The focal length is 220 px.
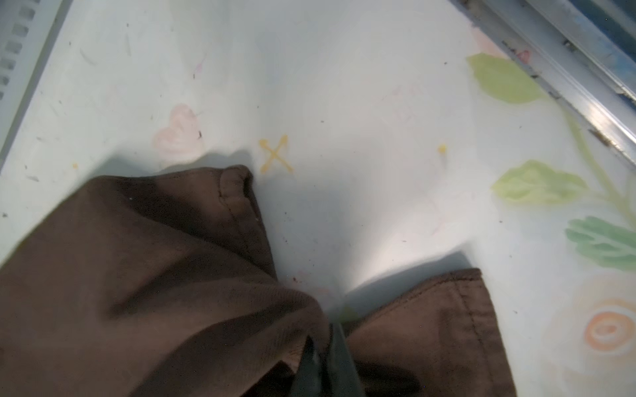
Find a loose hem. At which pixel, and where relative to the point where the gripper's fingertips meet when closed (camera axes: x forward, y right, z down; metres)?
[447, 309], offset (0.032, 0.072, 0.005)

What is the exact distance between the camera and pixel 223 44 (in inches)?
5.41

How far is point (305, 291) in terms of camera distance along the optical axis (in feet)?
0.47

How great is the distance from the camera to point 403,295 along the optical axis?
13.1 cm

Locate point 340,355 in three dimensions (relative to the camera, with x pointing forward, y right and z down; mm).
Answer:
(74, 6, 47)

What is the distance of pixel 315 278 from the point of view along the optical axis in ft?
0.46

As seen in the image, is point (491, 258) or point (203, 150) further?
point (203, 150)

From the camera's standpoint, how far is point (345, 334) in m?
0.14

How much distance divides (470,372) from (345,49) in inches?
7.29

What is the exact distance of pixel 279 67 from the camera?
13.4cm

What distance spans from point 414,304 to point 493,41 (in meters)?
0.14

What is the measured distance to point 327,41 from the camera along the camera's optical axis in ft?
0.42

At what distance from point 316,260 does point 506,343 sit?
0.384 feet

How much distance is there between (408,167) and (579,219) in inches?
3.56

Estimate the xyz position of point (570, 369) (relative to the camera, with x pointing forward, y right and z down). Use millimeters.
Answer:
(123, 138, 86)

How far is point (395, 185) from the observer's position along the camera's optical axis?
0.13 meters

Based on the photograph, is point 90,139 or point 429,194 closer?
point 429,194
